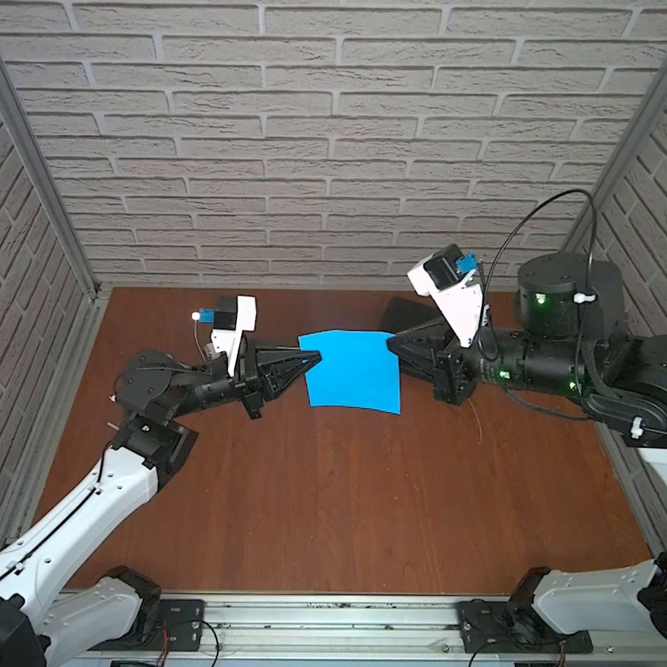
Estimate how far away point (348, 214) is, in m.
1.106
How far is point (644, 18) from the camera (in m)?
0.793
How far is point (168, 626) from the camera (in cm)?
75.1
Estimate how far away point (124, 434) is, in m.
0.564
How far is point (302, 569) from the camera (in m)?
0.813
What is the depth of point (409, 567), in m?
0.819
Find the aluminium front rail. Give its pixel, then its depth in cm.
(240, 627), 77.1 cm
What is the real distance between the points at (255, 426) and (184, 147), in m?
0.588
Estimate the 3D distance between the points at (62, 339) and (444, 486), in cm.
92.0
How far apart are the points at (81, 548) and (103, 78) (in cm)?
80.1
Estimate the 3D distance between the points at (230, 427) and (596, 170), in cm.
94.1
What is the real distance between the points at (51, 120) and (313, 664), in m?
1.070
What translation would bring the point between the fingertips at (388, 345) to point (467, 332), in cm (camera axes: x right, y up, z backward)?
6.1, 1.5, 8.2
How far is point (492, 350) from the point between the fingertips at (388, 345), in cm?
13.0
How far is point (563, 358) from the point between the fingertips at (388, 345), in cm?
18.8
